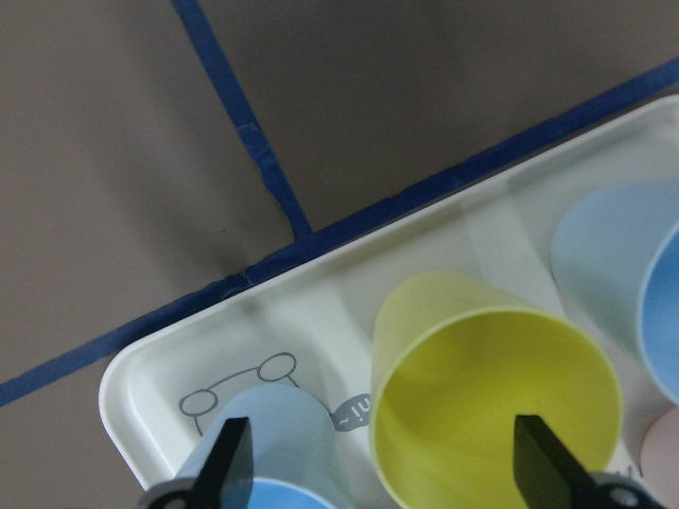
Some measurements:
What is the remaining forward travel for the fingers to reach the cup at column 468, row 357? Tell me briefly.
Answer: 60 mm from the fingertips.
Shift the hand to face the cup at column 468, row 357: how much over and up or down? Reply in plain English.
Answer: Needs 43 mm to the right and 6 mm up to point at the cup at column 468, row 357.
